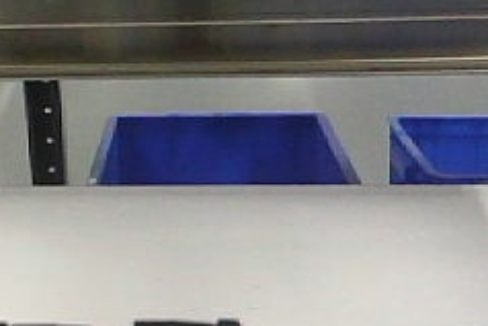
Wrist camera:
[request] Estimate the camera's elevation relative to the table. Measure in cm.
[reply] 29.7
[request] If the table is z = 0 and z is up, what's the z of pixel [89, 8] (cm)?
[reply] 11.1
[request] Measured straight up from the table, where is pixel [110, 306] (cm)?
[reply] 0.0
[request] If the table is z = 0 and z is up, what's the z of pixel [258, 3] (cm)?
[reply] 11.4
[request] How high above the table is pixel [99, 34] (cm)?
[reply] 9.4
